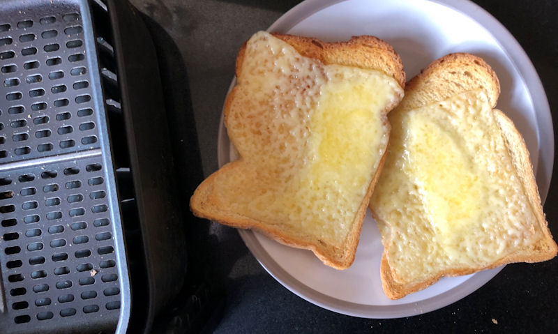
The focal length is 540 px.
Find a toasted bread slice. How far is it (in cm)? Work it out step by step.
Location: (305, 141)
Endpoints: (272, 237), (339, 42)
Apparent size = √((339 − 272)² + (237 − 42)²) = 206 px
Actual size ≈ 12.3 cm
Depth = focal length × actual size / apparent size = 540 × 12.3 / 206 = 32.2 cm
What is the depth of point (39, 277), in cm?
27.7
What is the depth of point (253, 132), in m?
0.324
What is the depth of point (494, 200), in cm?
32.1
